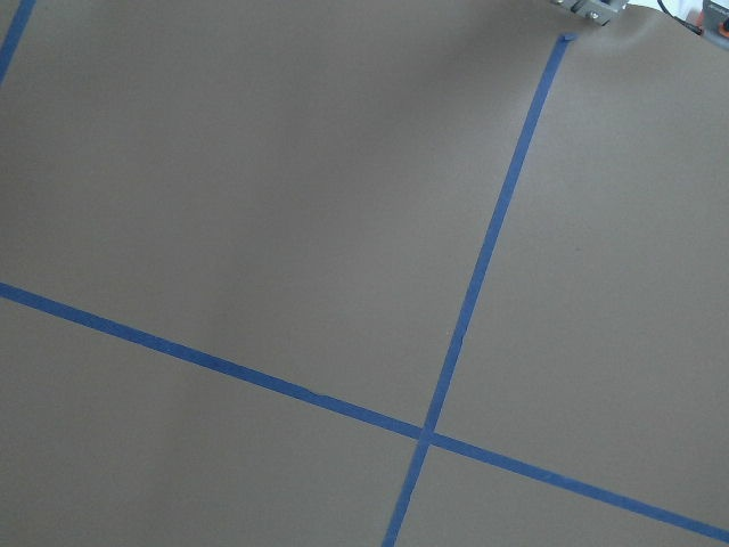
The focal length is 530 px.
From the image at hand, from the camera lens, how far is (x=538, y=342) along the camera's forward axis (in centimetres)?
43.7

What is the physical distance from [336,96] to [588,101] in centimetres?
21.3

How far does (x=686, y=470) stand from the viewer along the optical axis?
1.478 feet

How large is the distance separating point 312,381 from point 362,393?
0.041m

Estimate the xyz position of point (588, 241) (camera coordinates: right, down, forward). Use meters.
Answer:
(0.187, -0.030, 0.445)

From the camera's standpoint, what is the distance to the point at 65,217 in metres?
0.395

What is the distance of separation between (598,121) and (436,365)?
247 mm

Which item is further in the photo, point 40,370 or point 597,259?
point 597,259

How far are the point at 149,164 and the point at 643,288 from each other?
0.414 m

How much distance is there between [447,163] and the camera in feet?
1.417

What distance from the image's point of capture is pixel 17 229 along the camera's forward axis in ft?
1.282

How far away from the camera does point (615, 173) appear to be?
0.449m

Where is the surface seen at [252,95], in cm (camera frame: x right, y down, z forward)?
(-8.8, -14.2, 41.4)

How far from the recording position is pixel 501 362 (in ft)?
1.421

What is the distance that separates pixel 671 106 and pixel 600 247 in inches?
5.52

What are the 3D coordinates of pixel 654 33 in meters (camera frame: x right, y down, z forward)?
(0.250, -0.210, 0.456)

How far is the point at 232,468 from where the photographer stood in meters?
0.404

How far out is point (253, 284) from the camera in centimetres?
41.1

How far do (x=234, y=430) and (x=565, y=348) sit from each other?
27.5 centimetres

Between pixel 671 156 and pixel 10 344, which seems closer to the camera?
pixel 10 344
